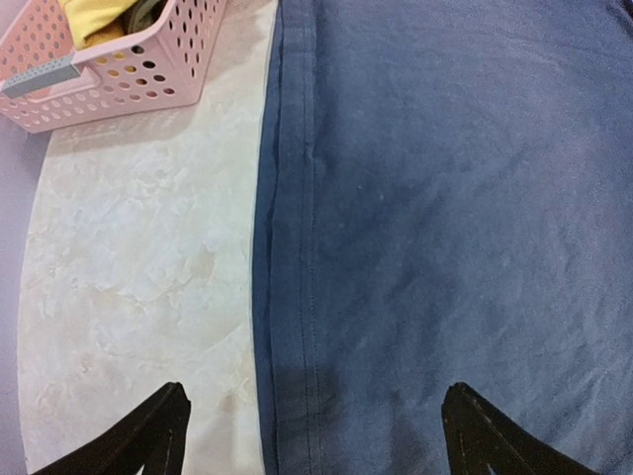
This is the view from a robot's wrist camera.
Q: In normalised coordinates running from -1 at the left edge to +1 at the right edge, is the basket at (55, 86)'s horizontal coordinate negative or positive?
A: negative
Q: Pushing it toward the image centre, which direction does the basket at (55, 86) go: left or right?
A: right
